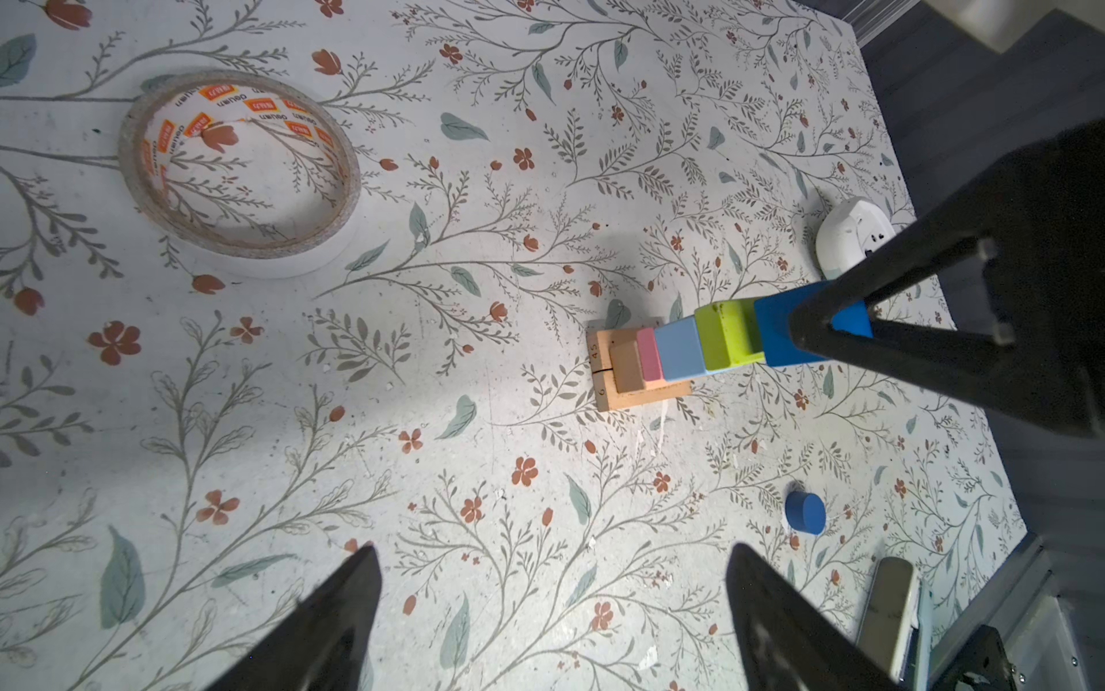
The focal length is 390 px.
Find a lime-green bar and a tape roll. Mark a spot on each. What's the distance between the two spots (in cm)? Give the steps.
Lime-green bar: pixel (727, 327), depth ≈ 18.2 cm
Tape roll: pixel (239, 169), depth ≈ 20.0 cm
Offset in the image plane ≈ 25.6 cm
Depth offset = 20.0 − 18.2 = 1.8 cm
Straight-line distance = √(offset in the image plane² + depth offset²) = √(25.6² + 1.8²) = 25.7 cm
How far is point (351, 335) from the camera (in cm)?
20.8
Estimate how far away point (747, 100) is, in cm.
42.1
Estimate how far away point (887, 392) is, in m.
0.43
